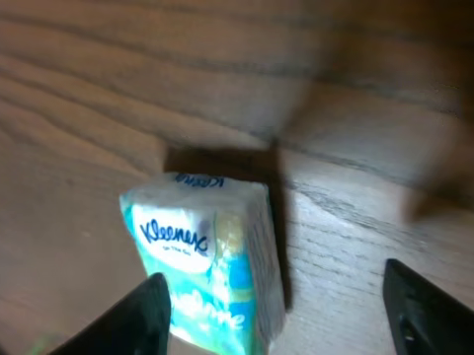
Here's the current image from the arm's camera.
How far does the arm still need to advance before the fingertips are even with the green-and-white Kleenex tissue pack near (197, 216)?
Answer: About 1.5 cm.
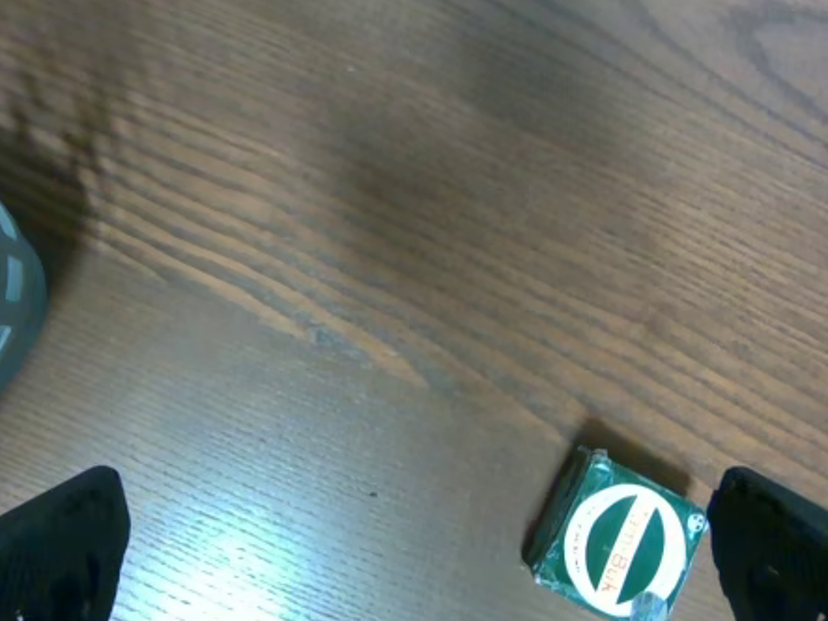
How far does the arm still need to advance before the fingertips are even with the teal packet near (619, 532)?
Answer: About 12.3 cm.
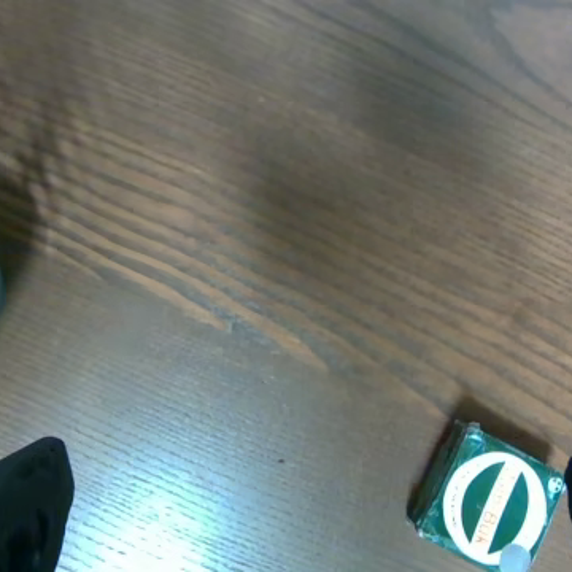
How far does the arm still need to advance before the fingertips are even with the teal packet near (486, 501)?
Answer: About 12.0 cm.
